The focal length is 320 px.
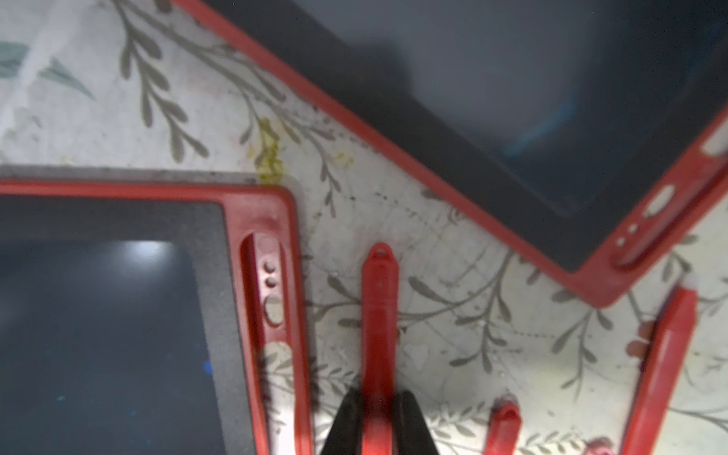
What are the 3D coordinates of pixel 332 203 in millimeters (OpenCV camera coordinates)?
(-7, -5, 75)

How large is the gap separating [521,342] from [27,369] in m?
0.134

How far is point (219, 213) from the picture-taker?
0.074m

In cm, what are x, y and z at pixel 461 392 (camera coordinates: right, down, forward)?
(3.0, 4.6, 9.2)

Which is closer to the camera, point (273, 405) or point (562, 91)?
point (562, 91)

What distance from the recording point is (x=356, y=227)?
7.7cm

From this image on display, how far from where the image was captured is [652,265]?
7.3 centimetres

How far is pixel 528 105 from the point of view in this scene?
64 millimetres

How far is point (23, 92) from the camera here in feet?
0.231

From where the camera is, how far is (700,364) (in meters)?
0.087

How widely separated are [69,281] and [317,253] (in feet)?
0.196

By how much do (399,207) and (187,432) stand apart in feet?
0.286

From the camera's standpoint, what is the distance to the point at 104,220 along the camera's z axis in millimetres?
75

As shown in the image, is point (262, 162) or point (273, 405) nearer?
point (262, 162)

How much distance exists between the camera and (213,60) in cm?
6.7

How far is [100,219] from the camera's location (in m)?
0.075

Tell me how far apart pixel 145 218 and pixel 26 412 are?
0.231 ft

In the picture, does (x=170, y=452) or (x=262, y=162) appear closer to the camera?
(x=262, y=162)

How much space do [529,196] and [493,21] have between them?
3.5 centimetres

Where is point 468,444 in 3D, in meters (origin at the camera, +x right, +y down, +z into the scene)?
(0.034, 0.065, 0.099)

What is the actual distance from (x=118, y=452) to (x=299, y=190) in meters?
0.094
